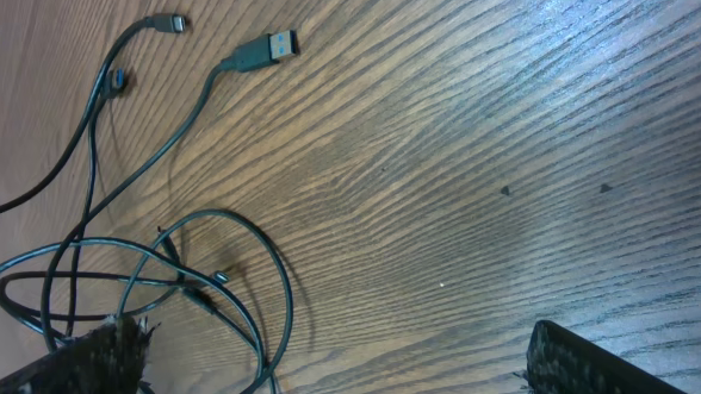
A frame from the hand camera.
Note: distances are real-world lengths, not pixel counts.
the spot at (296, 274) to the spot at (614, 287) straight line ... 16.3 cm.
the spot at (616, 168) depth from viewpoint ... 13.2 cm.
the spot at (103, 369) z distance from camera ... 7.6 cm.
camera-to-spot at (296, 274) distance ... 24.0 cm.
range to the spot at (614, 287) ... 14.2 cm.
estimated depth of the spot at (645, 248) ... 13.4 cm.
the spot at (31, 350) camera distance ... 75.3 cm.
